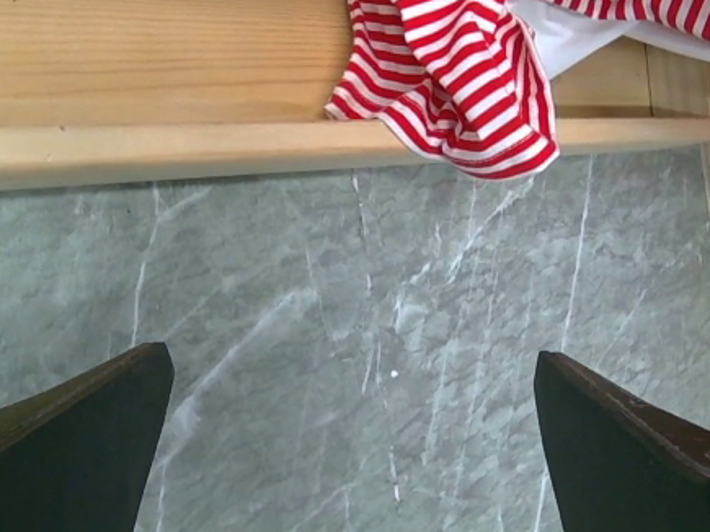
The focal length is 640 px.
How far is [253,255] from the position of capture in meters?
0.33

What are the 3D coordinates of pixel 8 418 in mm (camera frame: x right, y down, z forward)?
(-53, 24, 99)

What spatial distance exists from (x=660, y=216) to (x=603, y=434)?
46.0cm

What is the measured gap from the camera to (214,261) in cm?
31.5

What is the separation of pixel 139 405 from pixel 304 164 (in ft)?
0.64

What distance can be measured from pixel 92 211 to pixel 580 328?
332mm

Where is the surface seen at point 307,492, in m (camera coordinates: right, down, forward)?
(-0.025, 0.120, 0.337)

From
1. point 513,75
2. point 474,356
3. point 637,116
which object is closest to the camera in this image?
point 513,75

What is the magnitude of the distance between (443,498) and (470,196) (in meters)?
0.19

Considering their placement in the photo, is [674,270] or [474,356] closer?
[474,356]

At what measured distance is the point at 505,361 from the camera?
1.357 feet

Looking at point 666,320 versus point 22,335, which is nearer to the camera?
point 22,335

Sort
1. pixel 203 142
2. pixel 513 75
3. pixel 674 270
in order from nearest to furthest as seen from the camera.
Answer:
pixel 203 142, pixel 513 75, pixel 674 270

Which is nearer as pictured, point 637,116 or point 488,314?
point 488,314

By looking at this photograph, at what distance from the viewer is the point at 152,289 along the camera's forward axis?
0.982 ft

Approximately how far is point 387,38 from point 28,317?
212mm

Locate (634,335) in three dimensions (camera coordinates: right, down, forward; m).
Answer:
(0.217, 0.054, 0.486)

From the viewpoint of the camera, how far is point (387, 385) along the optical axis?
36.5 centimetres

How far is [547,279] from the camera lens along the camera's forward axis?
1.434 ft

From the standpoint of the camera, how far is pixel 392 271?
1.214ft

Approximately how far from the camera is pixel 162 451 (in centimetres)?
29.9

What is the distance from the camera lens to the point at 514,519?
0.41 metres

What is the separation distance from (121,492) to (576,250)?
0.39 m
